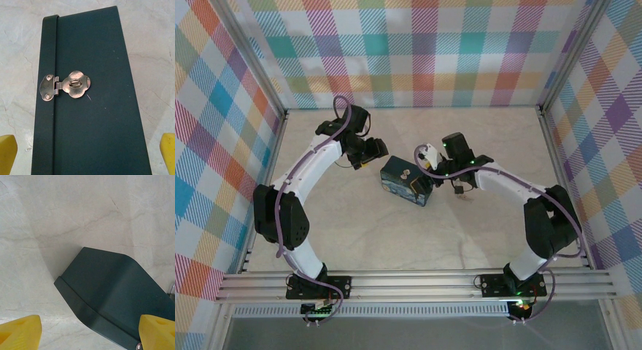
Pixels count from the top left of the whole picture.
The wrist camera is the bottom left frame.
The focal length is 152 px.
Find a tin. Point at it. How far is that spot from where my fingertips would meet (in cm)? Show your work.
Where the fingertips would meet: at (90, 322), depth ~ 9.3 cm
Tin: at (110, 284), depth ~ 14.1 cm
Forward = object depth - fingertip depth = 14.1 - 9.3 = 4.8 cm
Right of the fingertips ~ 1.9 cm
Down from the fingertips ~ -1.8 cm
Straight-line distance = sqrt(forward**2 + right**2 + down**2) = sqrt(4.8**2 + 1.9**2 + (-1.8)**2) = 5.5 cm
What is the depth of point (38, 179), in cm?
20.6
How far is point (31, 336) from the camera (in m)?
0.08
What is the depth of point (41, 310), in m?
0.25
